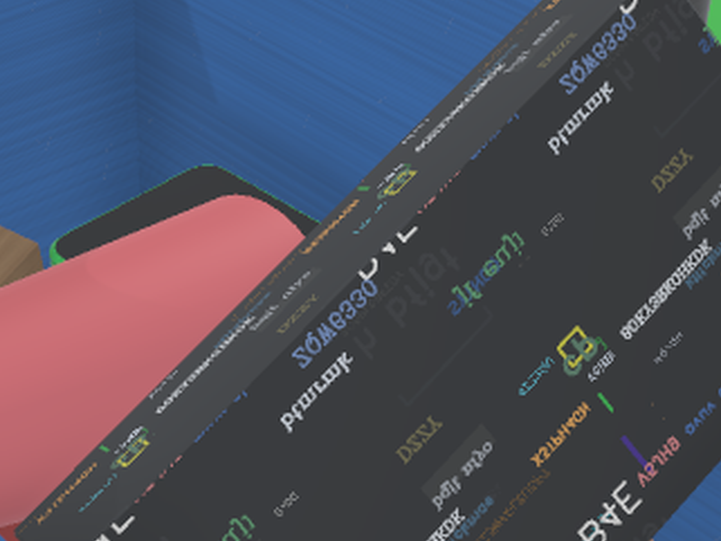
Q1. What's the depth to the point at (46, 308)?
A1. 39.9 cm

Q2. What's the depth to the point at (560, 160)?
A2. 34.0 cm

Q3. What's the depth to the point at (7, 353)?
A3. 38.7 cm

